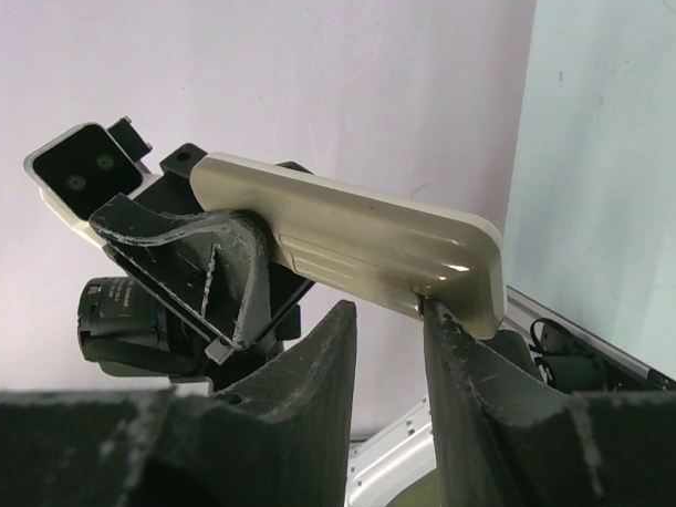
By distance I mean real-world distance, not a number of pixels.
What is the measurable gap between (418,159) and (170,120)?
0.341 meters

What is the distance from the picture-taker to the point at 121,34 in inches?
24.32

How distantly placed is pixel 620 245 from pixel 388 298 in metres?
0.375

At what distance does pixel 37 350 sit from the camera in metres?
0.688

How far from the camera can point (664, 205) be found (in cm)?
38.0

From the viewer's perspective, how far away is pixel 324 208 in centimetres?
16.0

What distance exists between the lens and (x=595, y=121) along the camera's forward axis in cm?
47.6

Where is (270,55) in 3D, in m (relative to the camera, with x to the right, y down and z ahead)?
(-0.087, -0.261, 0.643)

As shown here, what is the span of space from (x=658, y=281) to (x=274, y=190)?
1.211 feet

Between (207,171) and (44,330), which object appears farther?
(44,330)

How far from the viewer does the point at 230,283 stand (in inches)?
8.65

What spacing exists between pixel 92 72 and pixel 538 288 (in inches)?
24.26

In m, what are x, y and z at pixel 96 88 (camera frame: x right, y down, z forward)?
(-0.297, -0.206, 0.627)

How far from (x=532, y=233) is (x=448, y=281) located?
504 mm

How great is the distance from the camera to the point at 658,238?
385 mm

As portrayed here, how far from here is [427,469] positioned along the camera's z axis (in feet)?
1.484

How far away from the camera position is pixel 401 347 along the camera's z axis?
76.0 centimetres

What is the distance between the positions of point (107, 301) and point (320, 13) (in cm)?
49.1

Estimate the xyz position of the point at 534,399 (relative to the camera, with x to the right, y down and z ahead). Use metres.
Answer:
(0.030, 0.022, 0.070)

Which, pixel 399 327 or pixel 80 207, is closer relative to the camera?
pixel 80 207

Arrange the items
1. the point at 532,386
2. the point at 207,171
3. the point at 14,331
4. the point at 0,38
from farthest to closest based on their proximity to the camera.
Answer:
the point at 14,331 → the point at 0,38 → the point at 207,171 → the point at 532,386

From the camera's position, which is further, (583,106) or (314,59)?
(314,59)

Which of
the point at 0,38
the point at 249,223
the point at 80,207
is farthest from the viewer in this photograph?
the point at 0,38
